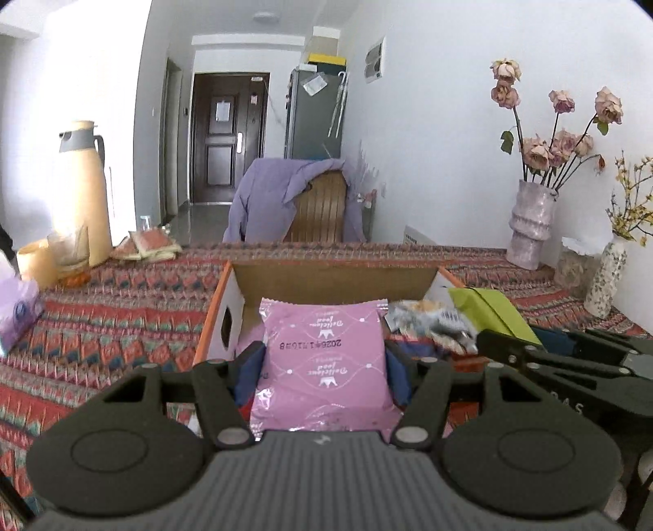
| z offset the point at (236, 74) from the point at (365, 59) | 1.68 meters |
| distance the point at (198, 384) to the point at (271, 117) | 4.91 meters |
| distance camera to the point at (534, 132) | 0.75 meters |
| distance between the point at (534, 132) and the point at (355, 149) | 1.97 meters |
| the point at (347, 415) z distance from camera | 0.12 meters |
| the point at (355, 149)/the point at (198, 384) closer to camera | the point at (198, 384) |
